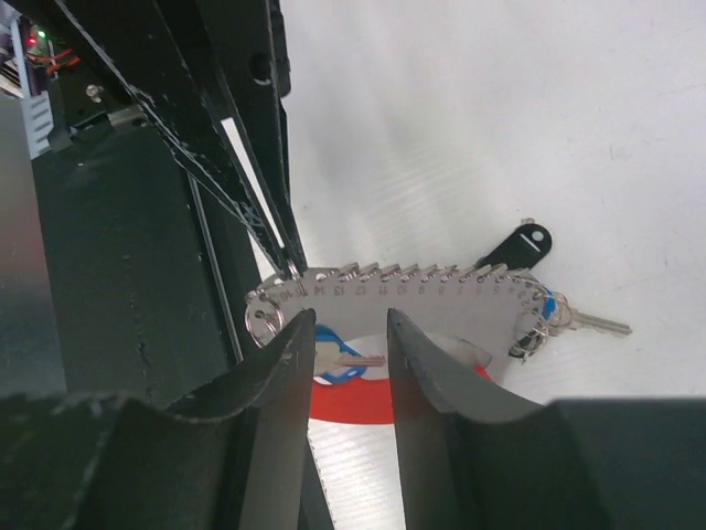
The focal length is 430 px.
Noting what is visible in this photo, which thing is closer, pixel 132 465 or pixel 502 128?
pixel 132 465

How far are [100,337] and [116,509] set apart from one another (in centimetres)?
31.8

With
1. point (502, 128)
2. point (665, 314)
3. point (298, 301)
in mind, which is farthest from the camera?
point (502, 128)

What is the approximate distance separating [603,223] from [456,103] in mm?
115

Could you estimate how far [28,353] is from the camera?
32.3cm

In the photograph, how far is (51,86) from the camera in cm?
35.4

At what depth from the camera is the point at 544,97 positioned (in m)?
0.259

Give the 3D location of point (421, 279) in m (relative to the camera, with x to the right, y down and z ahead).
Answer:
(0.030, 0.004, 0.190)

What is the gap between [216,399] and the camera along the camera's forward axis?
7.6 centimetres

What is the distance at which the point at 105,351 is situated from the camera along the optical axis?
305mm

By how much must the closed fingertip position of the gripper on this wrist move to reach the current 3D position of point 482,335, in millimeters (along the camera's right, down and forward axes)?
(67, 15, 69)

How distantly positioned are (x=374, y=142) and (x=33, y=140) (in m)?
0.289

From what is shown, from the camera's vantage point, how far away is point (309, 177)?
290 mm

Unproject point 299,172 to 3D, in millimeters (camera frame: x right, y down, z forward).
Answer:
(-37, -66, 292)

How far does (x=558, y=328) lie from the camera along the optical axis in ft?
0.766

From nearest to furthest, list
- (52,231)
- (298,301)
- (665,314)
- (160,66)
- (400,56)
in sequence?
(160,66) < (298,301) < (665,314) < (400,56) < (52,231)

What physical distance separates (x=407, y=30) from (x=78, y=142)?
26.6 cm

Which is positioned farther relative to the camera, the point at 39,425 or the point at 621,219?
the point at 621,219

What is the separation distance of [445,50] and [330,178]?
11.2 centimetres

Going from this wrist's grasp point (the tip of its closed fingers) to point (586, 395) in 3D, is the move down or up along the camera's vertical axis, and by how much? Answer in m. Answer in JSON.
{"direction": "down", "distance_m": 0.050}

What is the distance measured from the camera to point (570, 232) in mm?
244

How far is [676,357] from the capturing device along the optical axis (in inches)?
8.74

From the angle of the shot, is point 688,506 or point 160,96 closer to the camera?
point 688,506

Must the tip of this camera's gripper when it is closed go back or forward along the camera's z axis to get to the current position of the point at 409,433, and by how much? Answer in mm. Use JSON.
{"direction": "back", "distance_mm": 46}

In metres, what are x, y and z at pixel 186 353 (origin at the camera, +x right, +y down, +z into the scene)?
(-0.113, 0.056, 0.289)

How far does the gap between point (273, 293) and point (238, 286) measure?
115mm

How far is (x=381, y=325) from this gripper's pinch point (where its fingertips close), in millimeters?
53
